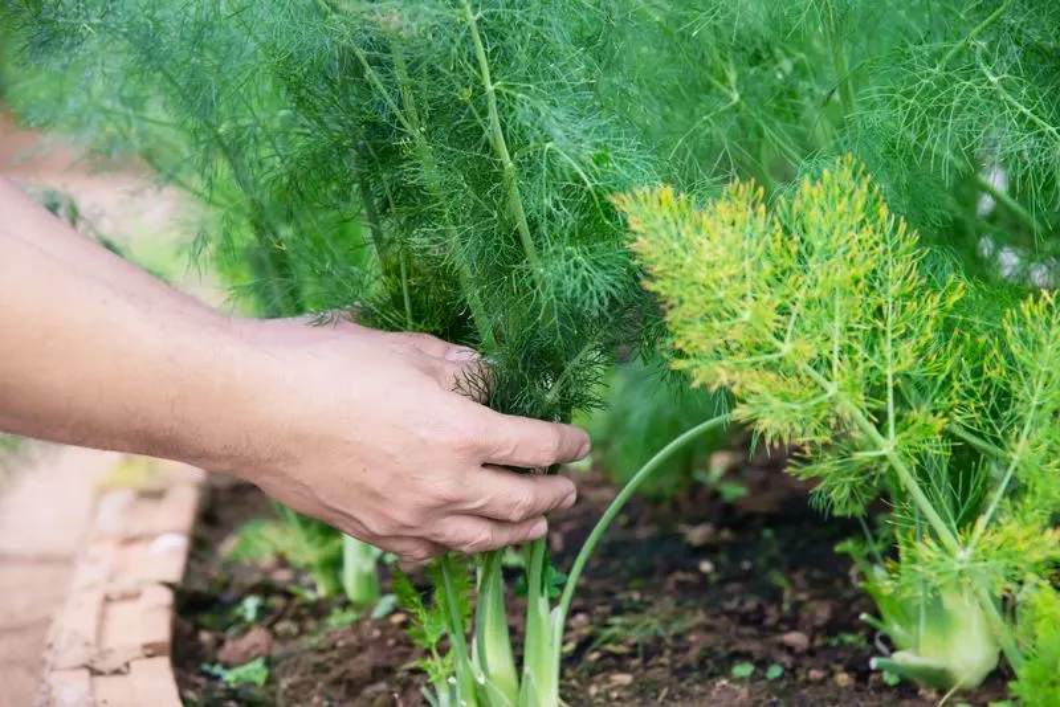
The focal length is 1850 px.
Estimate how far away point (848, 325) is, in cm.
72.1
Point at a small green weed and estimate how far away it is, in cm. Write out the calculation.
Location: (241, 673)
Opposite edges: (203, 671), (268, 673)
Apparent size = sqrt((268 - 203)^2 + (673 - 671)^2) = 65 px
True size ≈ 3.5 cm
Depth = focal length * true size / apparent size = 1850 * 3.5 / 65 = 99.6 cm
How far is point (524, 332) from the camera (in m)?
0.780
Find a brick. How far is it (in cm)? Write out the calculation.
Location: (77, 630)
Opposite edges: (62, 669), (92, 589)
Apparent size = sqrt((92 - 62)^2 + (669 - 589)^2) = 85 px
True size ≈ 4.5 cm
Depth = focal length * true size / apparent size = 1850 * 4.5 / 85 = 97.9 cm
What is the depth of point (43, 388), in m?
0.713
